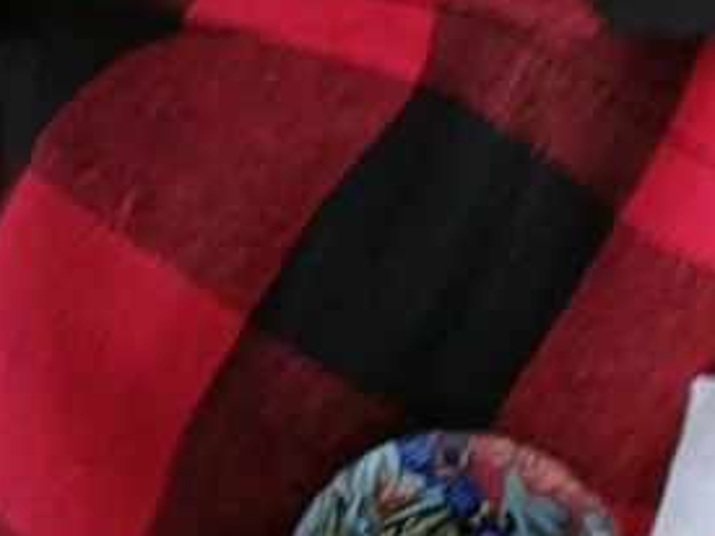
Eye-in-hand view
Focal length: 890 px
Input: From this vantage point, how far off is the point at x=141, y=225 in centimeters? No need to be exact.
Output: 11 cm
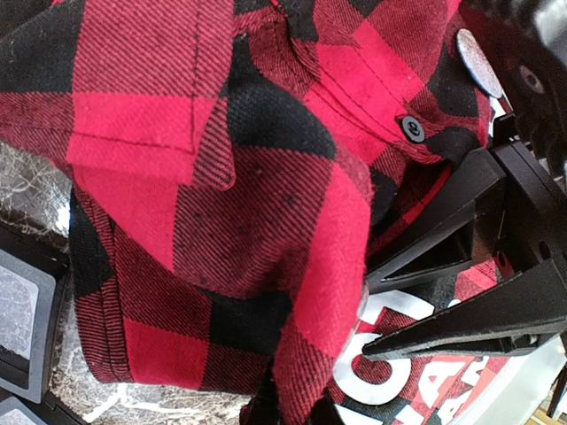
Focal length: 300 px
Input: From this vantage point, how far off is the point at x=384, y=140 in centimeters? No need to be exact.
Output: 11 cm
